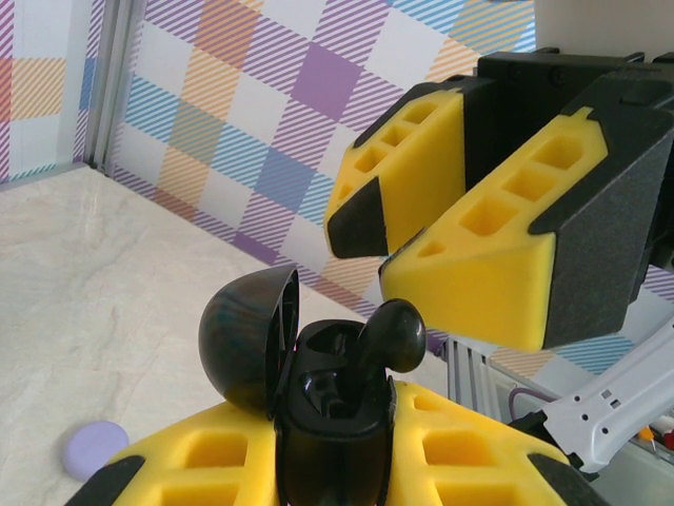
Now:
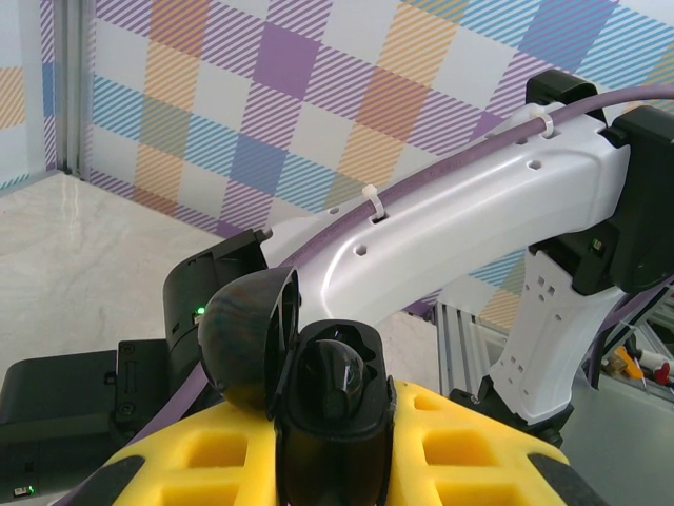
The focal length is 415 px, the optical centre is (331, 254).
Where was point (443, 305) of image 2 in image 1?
[455, 342]
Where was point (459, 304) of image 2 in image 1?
[470, 343]
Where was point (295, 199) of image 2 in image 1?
[317, 219]
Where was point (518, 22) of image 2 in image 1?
hidden
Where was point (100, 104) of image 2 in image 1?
[135, 104]
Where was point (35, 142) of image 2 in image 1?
[66, 134]
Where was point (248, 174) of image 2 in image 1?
[273, 188]
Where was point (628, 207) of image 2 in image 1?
moved
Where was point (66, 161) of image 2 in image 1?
[93, 156]
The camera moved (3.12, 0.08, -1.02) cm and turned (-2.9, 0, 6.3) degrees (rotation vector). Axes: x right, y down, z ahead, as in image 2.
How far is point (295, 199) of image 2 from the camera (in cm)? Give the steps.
In image 1: (317, 219)
Lens distortion: small
Corrected for the turn = (317, 219) rotated by (2.9, 0, -6.3) degrees = (312, 200)
Disparity in x = 312 − 295 = 17 px
Pixels from centre = 312 − 331 = -19 px
Depth = (focal length × move right − pixels from centre × move ahead) ÷ disparity = (415 × 3.12 − (-19) × (-1.02)) ÷ 17 = (1294.8 − 19.38) ÷ 17 = 1275.42 ÷ 17 = 75.0 cm
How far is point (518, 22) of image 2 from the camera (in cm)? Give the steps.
In image 1: hidden, so can't triangulate
Estimated depth ≈ 55.8 cm
